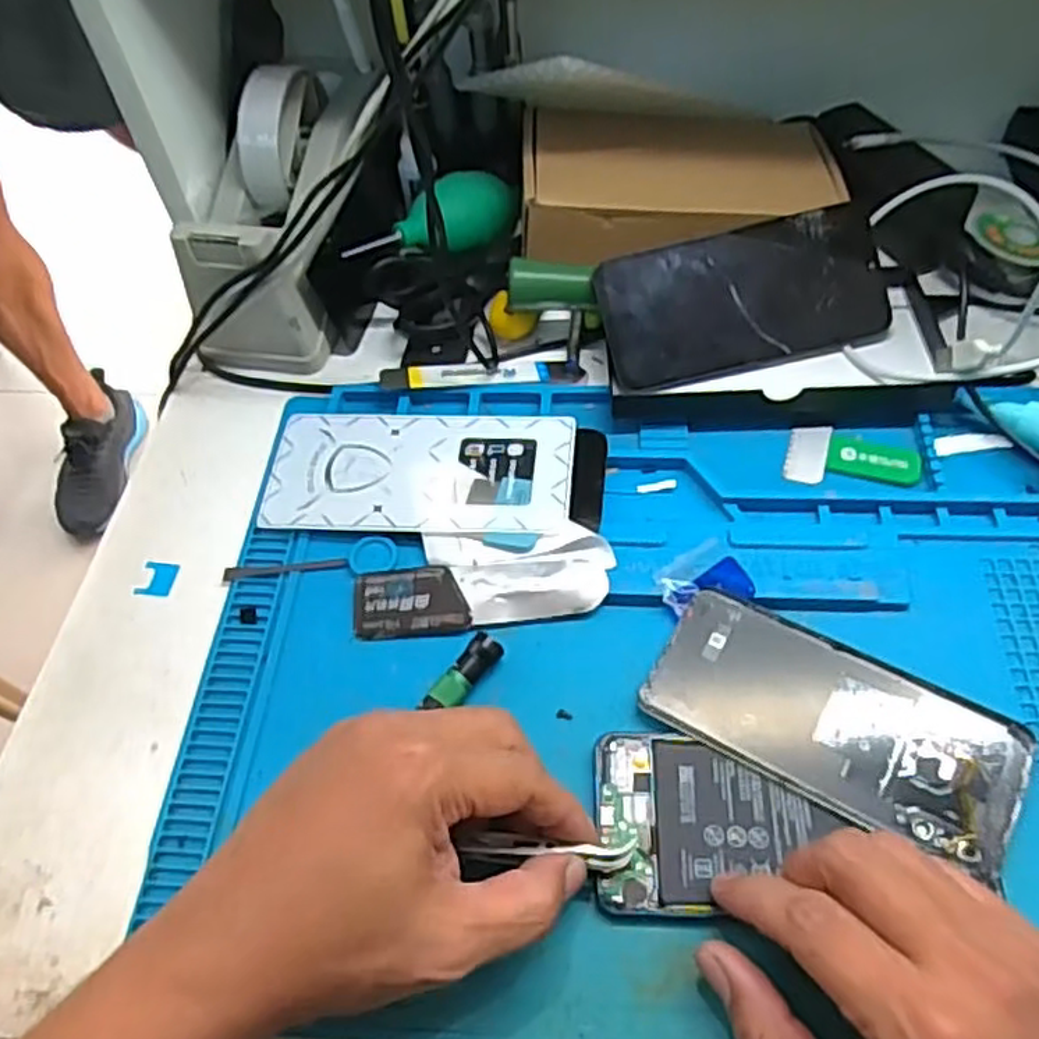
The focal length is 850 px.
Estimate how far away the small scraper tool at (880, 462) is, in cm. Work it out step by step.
Edges: (828, 451), (922, 471)
True span across the view ≈ 5.0 cm
Span in the image = √((922 - 828)² + (471 - 451)²) = 96 px
Distance from the camera = focal length · true span / span in the image = 850 · 5.0 / 96 = 44.3 cm
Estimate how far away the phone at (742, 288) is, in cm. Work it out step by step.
Edges: (603, 332), (880, 269)
True span across the view ≈ 15.6 cm
Span in the image = √((880 - 603)² + (332 - 269)²) = 284 px
Distance from the camera = focal length · true span / span in the image = 850 · 15.6 / 284 = 46.7 cm
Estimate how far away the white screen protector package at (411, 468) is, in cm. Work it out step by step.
Edges: (267, 474), (603, 478)
True span across the view ≈ 17.6 cm
Span in the image = √((603 - 267)² + (478 - 474)²) = 336 px
Distance from the camera = focal length · true span / span in the image = 850 · 17.6 / 336 = 44.5 cm
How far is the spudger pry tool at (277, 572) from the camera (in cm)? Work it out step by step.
Edges: (223, 576), (347, 560)
True span across the view ≈ 6.3 cm
Span in the image = √((347 - 223)² + (576 - 560)²) = 125 px
Distance from the camera = focal length · true span / span in the image = 850 · 6.3 / 125 = 42.8 cm
